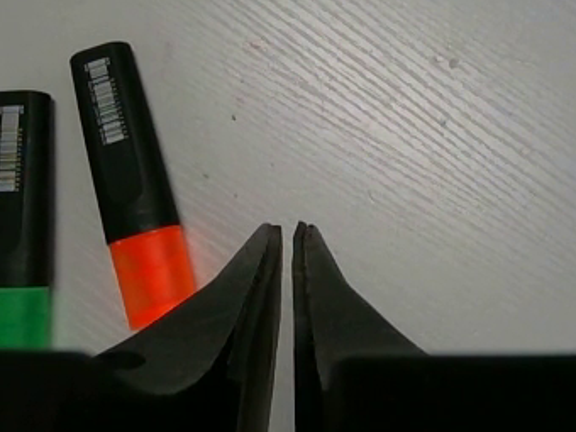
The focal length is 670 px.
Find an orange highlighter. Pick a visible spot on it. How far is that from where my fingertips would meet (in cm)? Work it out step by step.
Where the fingertips would meet: pixel (287, 241), depth ≈ 14.9 cm
Orange highlighter: pixel (143, 232), depth ≈ 23.3 cm
Forward = object depth - fingertip depth = 23.3 - 14.9 = 8.4 cm
Right of the fingertips ≈ -5.4 cm
Down from the fingertips ≈ 0.6 cm
Total distance = √(forward² + right² + down²) = √(8.4² + (-5.4)² + 0.6²) = 10.0 cm
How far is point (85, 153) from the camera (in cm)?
25.4
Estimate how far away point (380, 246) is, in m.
0.242
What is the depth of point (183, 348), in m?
0.081
